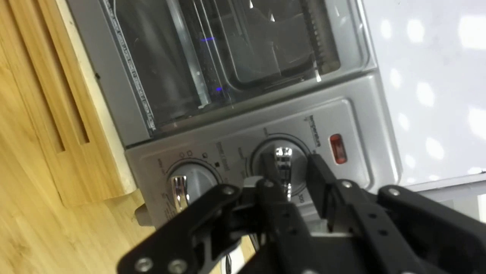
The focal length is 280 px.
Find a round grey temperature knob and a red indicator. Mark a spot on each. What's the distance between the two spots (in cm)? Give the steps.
Round grey temperature knob: at (193, 179), depth ~ 17.6 cm
Red indicator: at (335, 139), depth ~ 17.4 cm
Difference in the image plane ~ 9.3 cm
Depth difference = 17.6 - 17.4 = 0.2 cm
Straight-line distance = sqrt(difference in the image plane**2 + depth difference**2) = sqrt(9.3**2 + 0.2**2) = 9.3 cm
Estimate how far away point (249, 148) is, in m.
0.177
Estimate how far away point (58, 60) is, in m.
0.189
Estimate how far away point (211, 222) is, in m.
0.101
